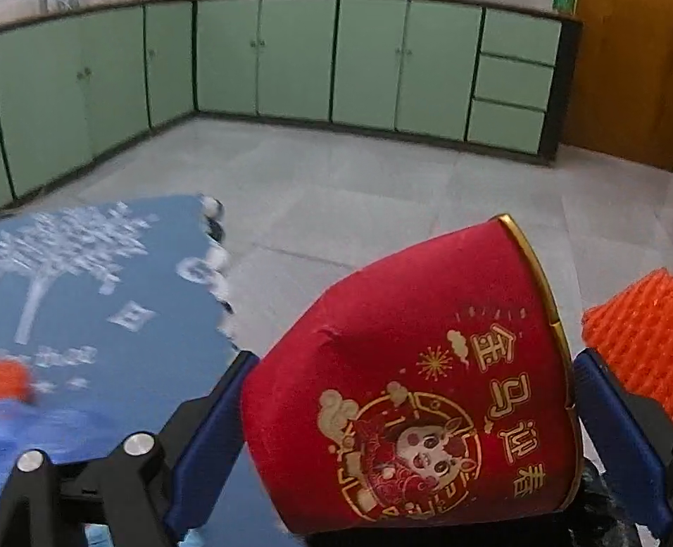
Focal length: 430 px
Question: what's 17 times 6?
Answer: 102

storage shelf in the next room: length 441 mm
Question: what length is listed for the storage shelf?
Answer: 441 mm

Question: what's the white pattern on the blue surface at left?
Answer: a tree, plus a diamond-like shape

Question: Camera-wise, the spot at pixel x=139, y=443 or the spot at pixel x=245, y=6, which is closer?
Answer: The spot at pixel x=139, y=443

Question: is the spot at pixel x=636, y=440 behind the point at pixel x=66, y=305 depth-wise
(Y/N)
Answer: N

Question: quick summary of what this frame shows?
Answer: A gripper is holding a red paper cup-like item with gold festive printing, in a tiled room with green cabinets along the back and a blue patterned surface at left.

